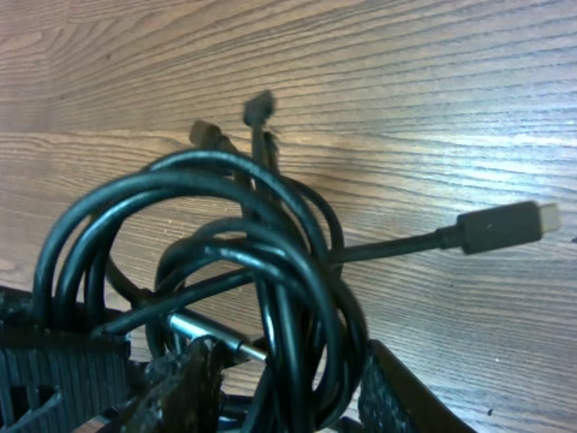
Q: Measure how far the spot at pixel x=178, y=324 and the spot at pixel x=59, y=390 are from each other. Use inches.
A: 1.2 in
Q: Measure how far the spot at pixel x=123, y=213 and the spot at pixel x=257, y=247 are from each other. Use inches.
A: 1.3 in
Q: Measure how far the spot at pixel x=124, y=354 and the spot at pixel x=406, y=357 are from each other. Use inches.
A: 8.8 in
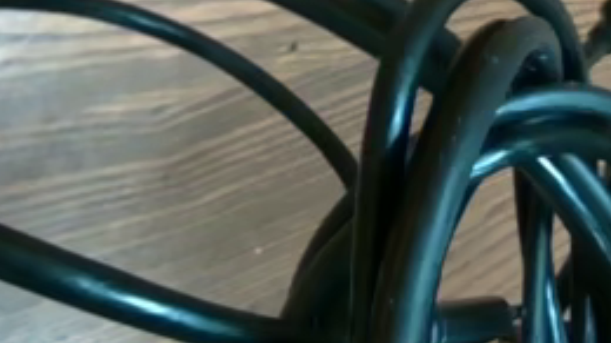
Q: Measure how far the spot at pixel x=471, y=250 and the spot at pixel x=81, y=64 are from each other. Use inches.
A: 8.6 in
Q: Measure how far the spot at pixel x=78, y=163 and the spot at pixel x=203, y=102 are from each other. Use inches.
A: 2.1 in
Q: Measure how far the spot at pixel x=388, y=163 and the spot at pixel x=445, y=177 are from each other. Use inches.
A: 0.3 in
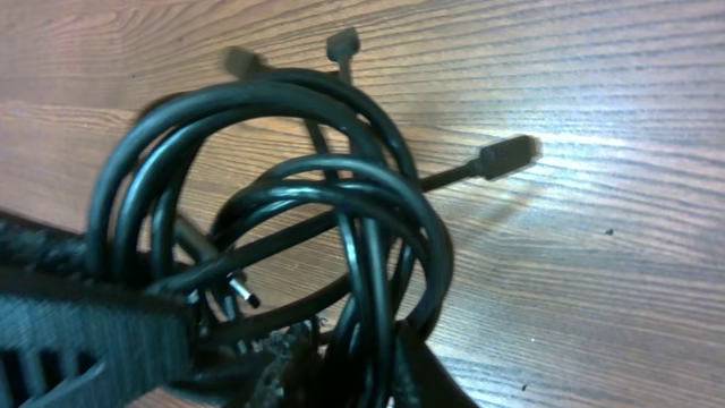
Q: Measure how far the spot at pixel x=568, y=255 and the spot at pixel x=400, y=277 are from each other. Use inches.
A: 7.8 in
Q: Measure how far the spot at pixel x=299, y=58 and the spot at pixel x=182, y=280 are from each other. Use inches.
A: 12.1 in
Q: Measure how far the spot at pixel x=482, y=256 and the spot at pixel x=117, y=381 are from each other. Use inches.
A: 9.5 in
